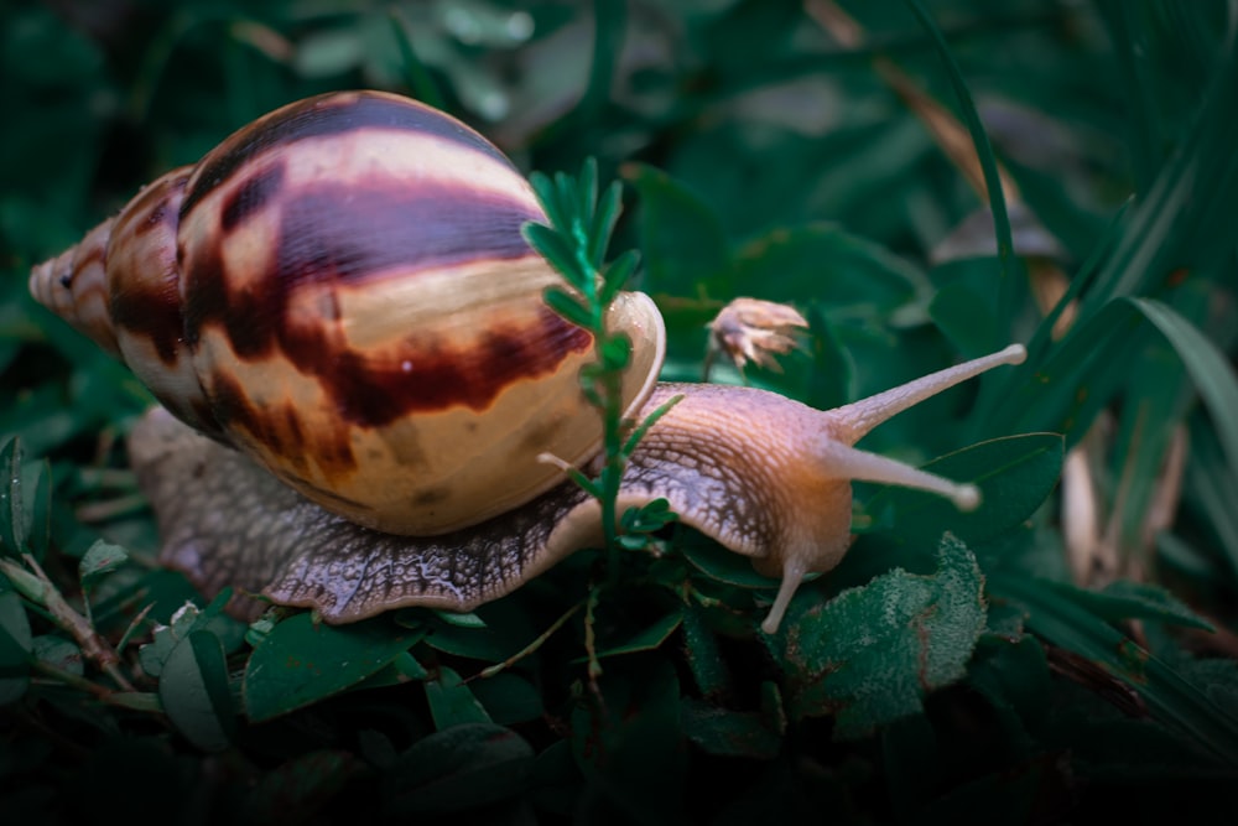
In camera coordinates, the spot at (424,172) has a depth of 12.1cm.
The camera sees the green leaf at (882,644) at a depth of 11.6cm.
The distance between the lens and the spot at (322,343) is 11.9cm.
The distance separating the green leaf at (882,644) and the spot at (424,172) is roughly 6.6cm.
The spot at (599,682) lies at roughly 12.2cm from the camera.
